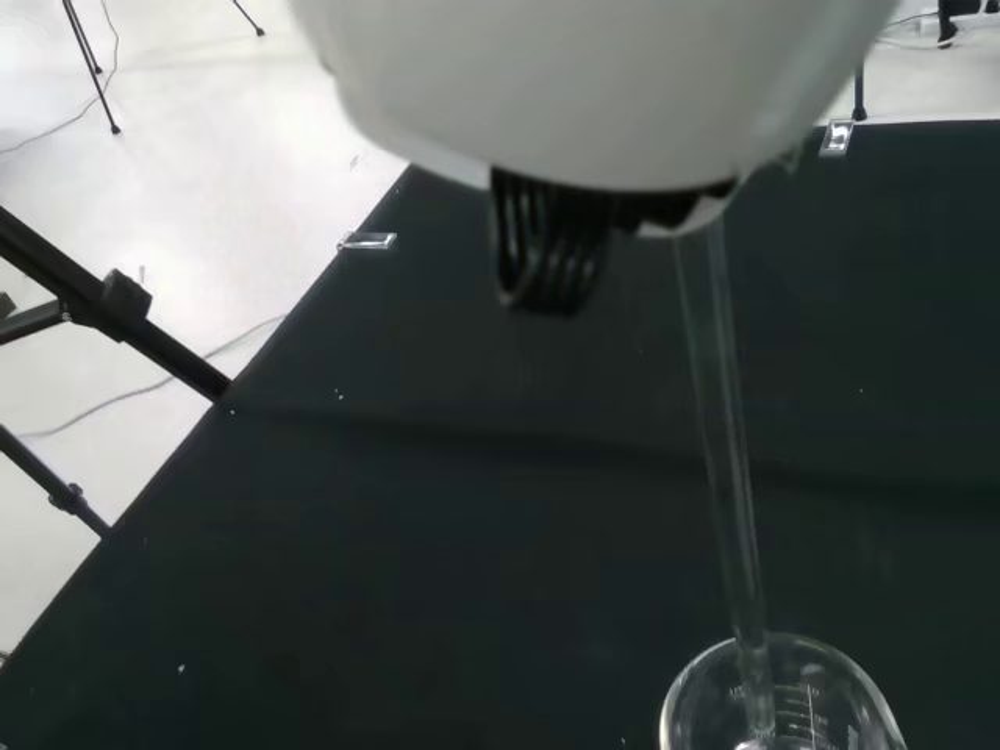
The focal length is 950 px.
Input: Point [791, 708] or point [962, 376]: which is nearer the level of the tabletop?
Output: point [962, 376]
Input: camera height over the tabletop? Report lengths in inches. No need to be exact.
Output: 15
